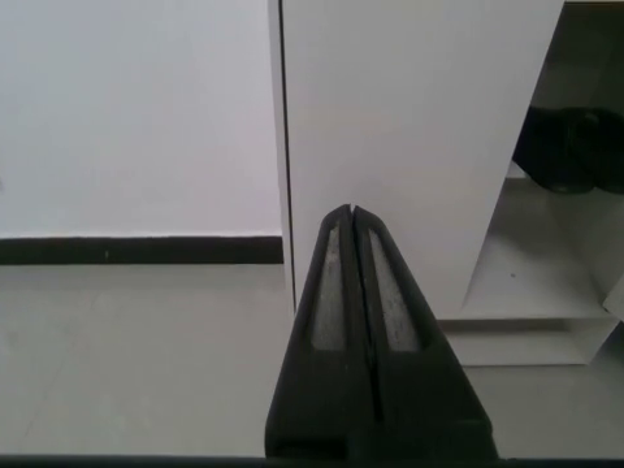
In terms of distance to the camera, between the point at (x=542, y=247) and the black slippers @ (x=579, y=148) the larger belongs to the point at (x=542, y=247).
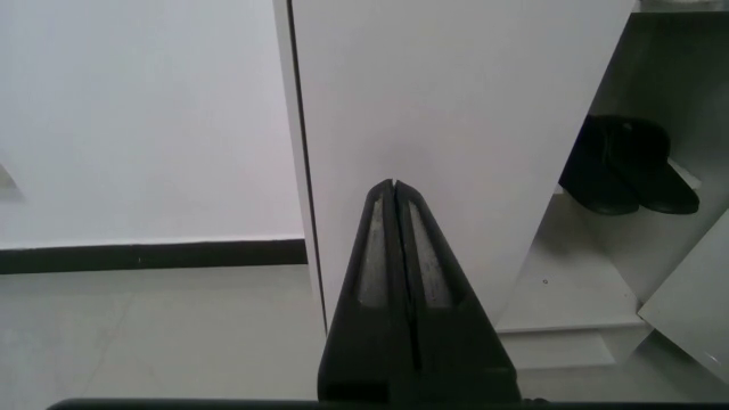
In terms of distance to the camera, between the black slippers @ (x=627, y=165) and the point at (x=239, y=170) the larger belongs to the point at (x=239, y=170).
